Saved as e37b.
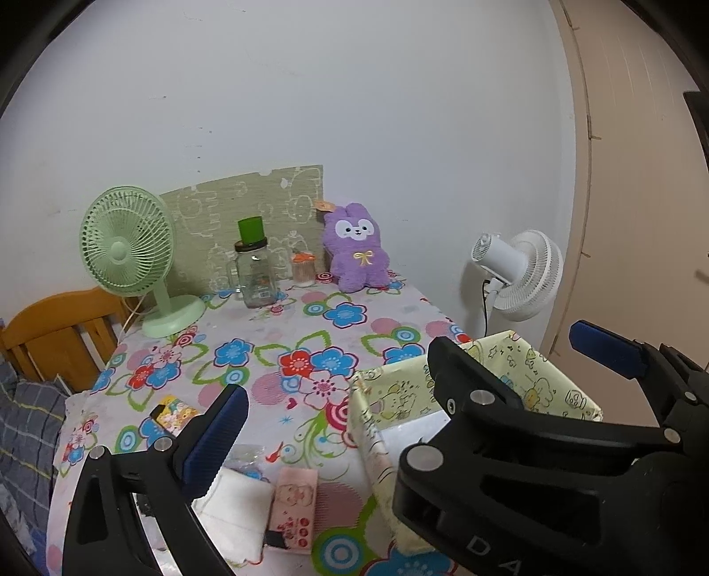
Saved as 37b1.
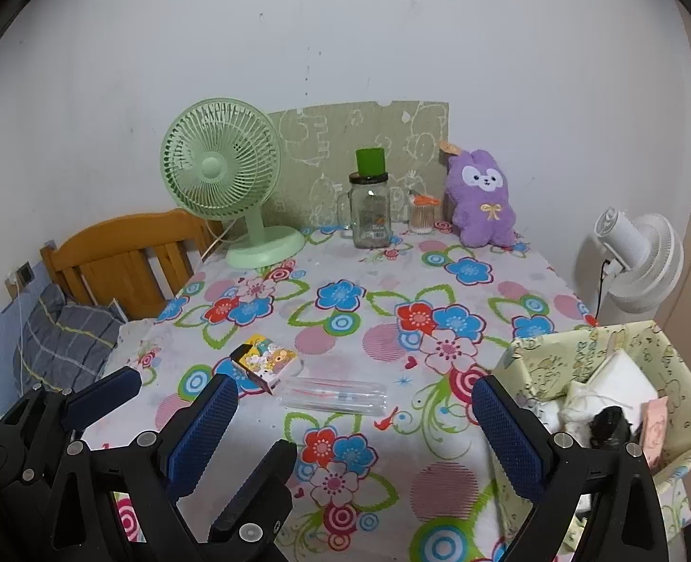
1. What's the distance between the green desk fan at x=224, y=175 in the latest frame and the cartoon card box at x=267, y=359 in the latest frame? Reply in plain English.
Roughly 29.0 cm.
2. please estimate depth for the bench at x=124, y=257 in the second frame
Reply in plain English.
Its depth is about 71.4 cm.
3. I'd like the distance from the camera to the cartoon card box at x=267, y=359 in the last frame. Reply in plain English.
Estimated at 30.2 cm.
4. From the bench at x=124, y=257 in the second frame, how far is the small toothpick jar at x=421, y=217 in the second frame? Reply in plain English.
About 85.6 cm.
